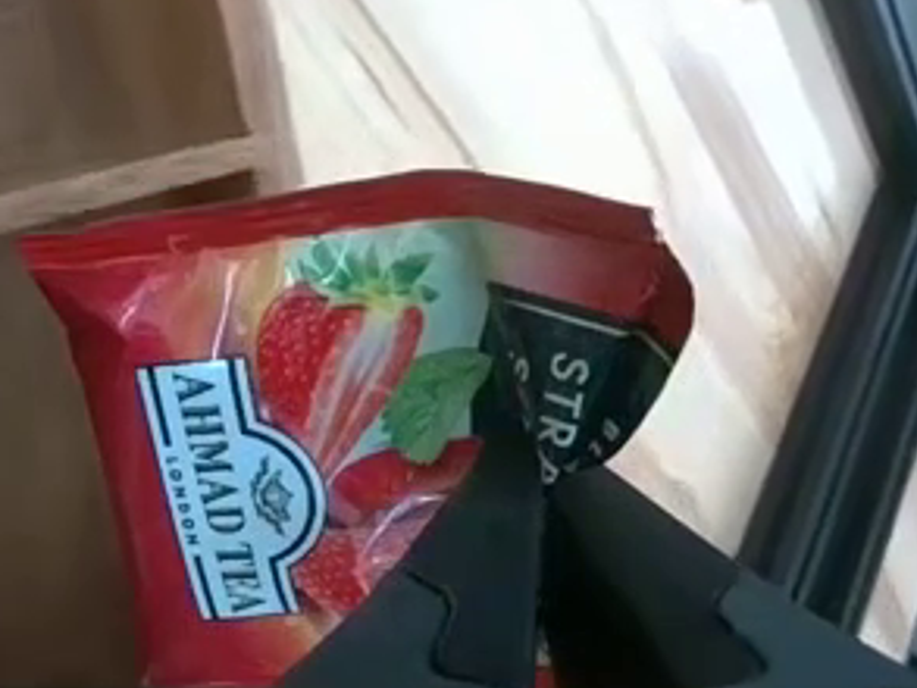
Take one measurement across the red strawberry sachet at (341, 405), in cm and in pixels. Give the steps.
Physical size ≈ 6.4 cm
Edge pixels: (108, 473), (689, 306)
Size in the image = √((689 - 108)² + (473 - 306)²) = 605 px
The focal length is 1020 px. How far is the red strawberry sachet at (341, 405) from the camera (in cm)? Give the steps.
Depth = focal length · physical size / size in the image = 1020 · 6.4 / 605 = 10.8 cm
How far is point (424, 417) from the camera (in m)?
0.106
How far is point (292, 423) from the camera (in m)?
0.107
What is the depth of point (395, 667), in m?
0.061
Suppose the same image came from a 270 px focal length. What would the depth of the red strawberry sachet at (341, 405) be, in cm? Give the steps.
Depth = focal length · physical size / size in the image = 270 · 6.4 / 605 = 2.9 cm
